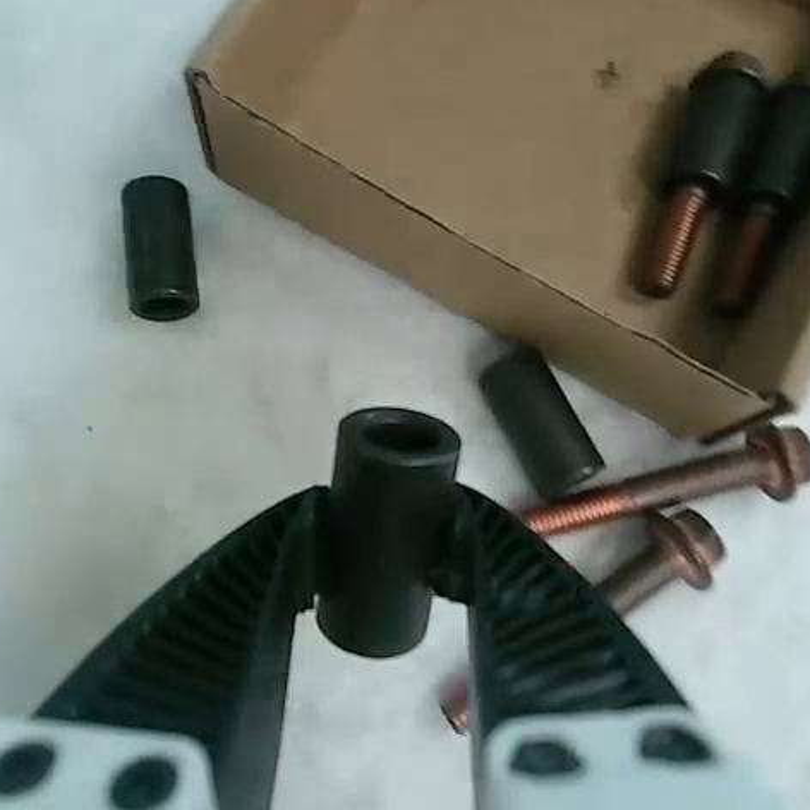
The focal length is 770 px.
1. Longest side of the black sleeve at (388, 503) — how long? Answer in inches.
1.6 inches
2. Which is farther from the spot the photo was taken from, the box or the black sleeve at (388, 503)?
the box
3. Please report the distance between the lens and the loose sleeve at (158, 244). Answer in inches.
8.1 inches
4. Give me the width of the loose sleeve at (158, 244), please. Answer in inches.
0.7 inches
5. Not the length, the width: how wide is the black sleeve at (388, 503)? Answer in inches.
0.6 inches
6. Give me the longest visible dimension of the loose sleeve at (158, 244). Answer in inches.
1.6 inches
